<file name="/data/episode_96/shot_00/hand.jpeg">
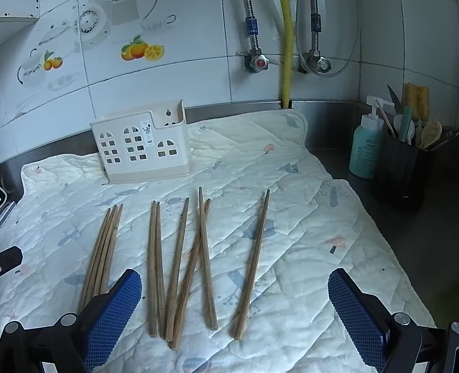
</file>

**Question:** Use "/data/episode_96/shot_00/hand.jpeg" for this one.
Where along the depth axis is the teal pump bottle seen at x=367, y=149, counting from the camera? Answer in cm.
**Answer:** Close to 38.2 centimeters.

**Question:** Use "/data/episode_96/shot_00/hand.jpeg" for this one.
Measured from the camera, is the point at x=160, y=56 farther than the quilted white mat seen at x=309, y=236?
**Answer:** yep

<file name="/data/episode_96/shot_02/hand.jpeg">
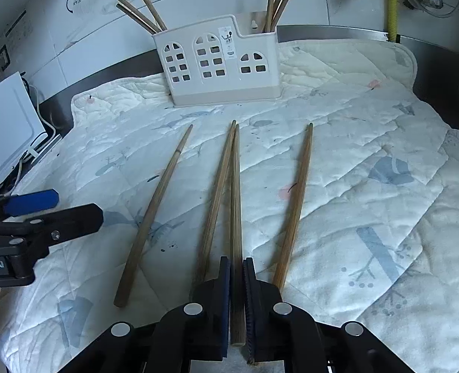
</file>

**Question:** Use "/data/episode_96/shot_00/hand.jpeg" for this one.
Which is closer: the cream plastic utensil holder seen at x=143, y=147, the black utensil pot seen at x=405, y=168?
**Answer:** I'd say the black utensil pot.

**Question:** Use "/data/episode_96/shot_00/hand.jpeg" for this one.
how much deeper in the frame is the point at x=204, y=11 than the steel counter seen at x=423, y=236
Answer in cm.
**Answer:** Roughly 14.0 centimeters farther from the camera.

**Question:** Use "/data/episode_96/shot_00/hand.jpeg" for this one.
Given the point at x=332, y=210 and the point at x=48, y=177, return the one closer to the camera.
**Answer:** The point at x=332, y=210 is in front.

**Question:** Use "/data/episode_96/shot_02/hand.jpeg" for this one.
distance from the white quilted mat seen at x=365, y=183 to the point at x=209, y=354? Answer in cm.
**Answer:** Somewhere around 16.7 centimeters.

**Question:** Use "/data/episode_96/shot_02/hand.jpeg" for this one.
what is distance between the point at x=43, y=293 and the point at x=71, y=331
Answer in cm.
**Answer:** That's roughly 5.8 centimeters.

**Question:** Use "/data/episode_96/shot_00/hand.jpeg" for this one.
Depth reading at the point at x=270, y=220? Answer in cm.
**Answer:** It's 31.3 centimeters away.

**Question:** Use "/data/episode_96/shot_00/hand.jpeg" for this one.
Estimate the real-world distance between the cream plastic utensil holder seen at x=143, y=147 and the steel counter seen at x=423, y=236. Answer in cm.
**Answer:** Best guess: 50.7 centimeters.

